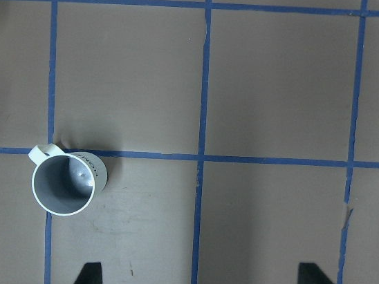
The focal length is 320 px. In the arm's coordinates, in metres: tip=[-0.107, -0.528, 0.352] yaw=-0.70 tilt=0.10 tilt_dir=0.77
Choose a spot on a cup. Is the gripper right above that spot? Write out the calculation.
Cup: pixel (67, 183)
Spot straight below the gripper: (180, 187)
Gap right in the image ≈ -0.182 m
Gap up in the image ≈ 0.007 m
Image right, in the arm's axes = (cos(yaw), sin(yaw)) = (cos(-0.70), sin(-0.70)) = (0.765, -0.644)
Image up, in the arm's axes = (-sin(yaw), cos(yaw)) = (0.644, 0.765)
Move = gap right * image right + gap up * image up = -0.182 * (0.765, -0.644) + 0.007 * (0.644, 0.765) = (-0.135, 0.123) m
New position = tip + move = (-0.107, -0.528) + (-0.135, 0.123) = (-0.242, -0.405) m
Length of the move = sqrt((-0.135)^2 + 0.123^2) = 0.183 m
Lined up (within 0.02 m)? 0.183 >= 0.02, so no
